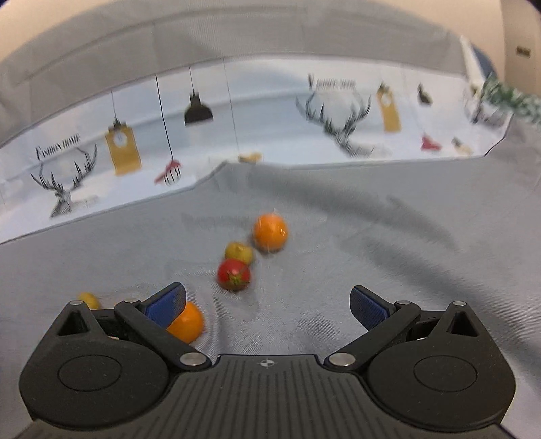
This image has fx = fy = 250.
The segment joining the orange seen at (188, 321) and the stemmed tomato seen at (234, 275) has a length of 59 millimeters.
The stemmed tomato seen at (234, 275) has a depth from the camera of 210 millimeters.
Between the surface at (221, 215) and the orange seen at (188, 321), the object deeper in the scene is the surface at (221, 215).
The surface at (308, 292) appears at a camera distance of 205 millimeters.
Taking depth into account, the surface at (221, 215) and the surface at (86, 263) are 183 millimeters apart.
